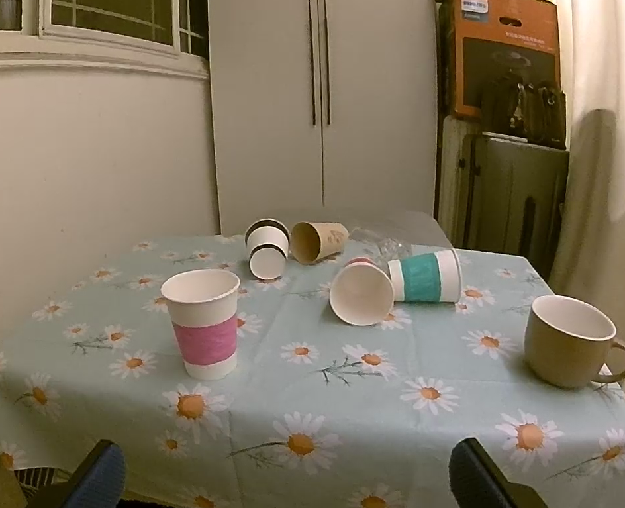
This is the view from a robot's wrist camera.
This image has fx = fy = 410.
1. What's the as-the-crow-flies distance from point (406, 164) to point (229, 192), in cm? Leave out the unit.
83
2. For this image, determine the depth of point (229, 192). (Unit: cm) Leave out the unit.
192
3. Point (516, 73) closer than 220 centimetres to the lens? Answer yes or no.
Yes
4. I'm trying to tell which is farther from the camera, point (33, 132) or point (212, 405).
point (33, 132)
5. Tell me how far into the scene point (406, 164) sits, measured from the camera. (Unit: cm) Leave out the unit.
174
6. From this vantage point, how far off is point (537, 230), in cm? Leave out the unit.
122
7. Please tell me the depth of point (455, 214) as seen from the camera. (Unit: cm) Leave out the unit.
152
